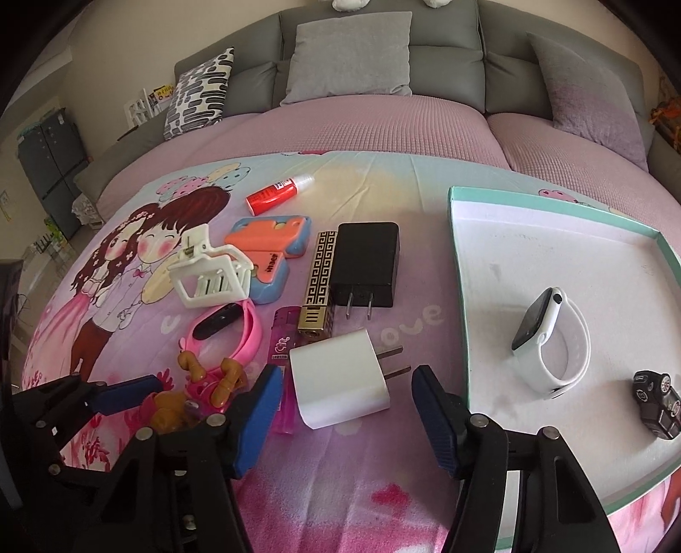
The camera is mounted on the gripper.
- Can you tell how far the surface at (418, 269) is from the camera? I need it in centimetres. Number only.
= 17.8
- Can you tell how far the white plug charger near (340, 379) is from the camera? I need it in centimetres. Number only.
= 11.5
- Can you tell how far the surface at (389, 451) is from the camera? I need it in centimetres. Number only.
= 11.3
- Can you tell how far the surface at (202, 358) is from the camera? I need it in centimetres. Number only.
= 15.9
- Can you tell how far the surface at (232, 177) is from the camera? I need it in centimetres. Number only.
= 32.0
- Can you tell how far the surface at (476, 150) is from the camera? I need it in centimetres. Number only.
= 32.7
